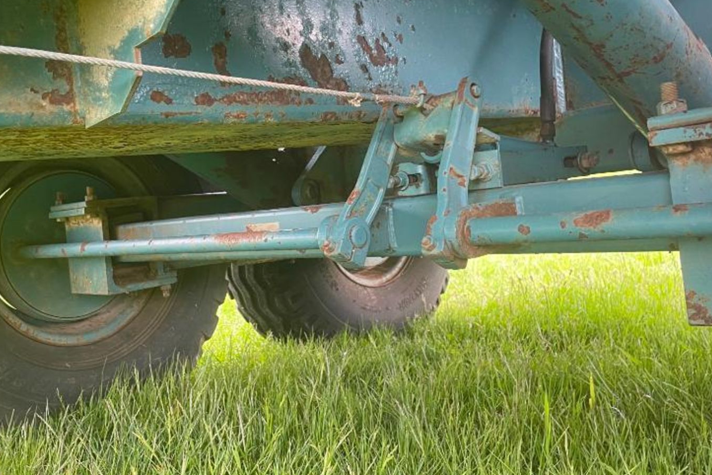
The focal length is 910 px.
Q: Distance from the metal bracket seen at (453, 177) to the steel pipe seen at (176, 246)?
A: 2.0 feet
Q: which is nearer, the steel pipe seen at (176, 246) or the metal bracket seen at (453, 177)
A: The metal bracket
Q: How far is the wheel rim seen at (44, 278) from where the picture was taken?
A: 7.4 feet
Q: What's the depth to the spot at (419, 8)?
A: 6.5 feet
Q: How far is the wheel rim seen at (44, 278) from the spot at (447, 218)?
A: 3.7 feet
